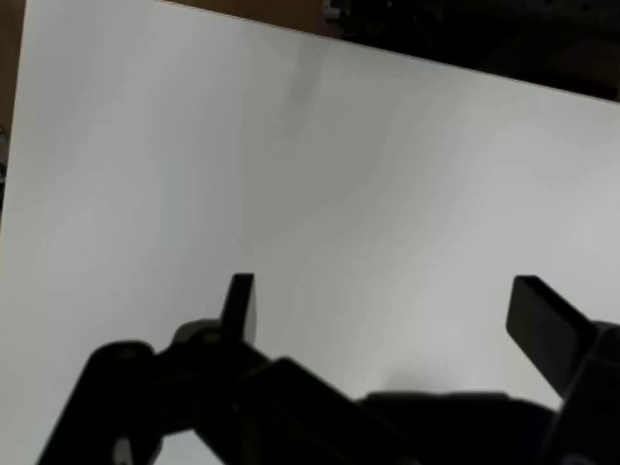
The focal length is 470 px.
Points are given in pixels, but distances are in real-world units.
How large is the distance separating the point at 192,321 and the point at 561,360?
471 millimetres

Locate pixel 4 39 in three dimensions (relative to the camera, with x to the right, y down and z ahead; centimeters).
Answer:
(-88.0, -55.6, 134.6)

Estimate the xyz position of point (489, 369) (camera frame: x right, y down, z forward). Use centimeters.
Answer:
(18.9, 14.5, 50.7)

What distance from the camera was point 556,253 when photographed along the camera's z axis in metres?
0.48

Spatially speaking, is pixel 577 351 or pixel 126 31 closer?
pixel 577 351

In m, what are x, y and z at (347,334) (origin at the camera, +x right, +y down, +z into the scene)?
(0.041, 0.112, 0.523)

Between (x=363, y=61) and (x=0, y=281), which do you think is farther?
(x=0, y=281)

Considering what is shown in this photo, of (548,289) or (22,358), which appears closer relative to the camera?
(548,289)

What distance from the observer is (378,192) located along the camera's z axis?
492 millimetres

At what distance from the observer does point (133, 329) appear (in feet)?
1.85

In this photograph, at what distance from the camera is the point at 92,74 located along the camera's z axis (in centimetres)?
51.9

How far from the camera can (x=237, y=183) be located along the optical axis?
513 millimetres

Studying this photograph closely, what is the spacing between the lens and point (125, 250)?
0.55 meters

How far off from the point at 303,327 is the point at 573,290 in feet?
0.91

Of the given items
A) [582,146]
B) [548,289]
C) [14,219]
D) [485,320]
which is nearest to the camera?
[548,289]

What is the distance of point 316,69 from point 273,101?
54 mm

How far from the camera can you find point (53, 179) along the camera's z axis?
552 mm

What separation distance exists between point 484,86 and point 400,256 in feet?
0.61

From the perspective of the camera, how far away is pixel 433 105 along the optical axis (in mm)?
469

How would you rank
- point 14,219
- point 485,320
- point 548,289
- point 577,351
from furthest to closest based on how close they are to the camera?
point 14,219 > point 485,320 > point 548,289 > point 577,351

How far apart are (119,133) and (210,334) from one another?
0.47 metres

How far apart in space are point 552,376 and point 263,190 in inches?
15.81

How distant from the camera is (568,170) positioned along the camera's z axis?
461mm
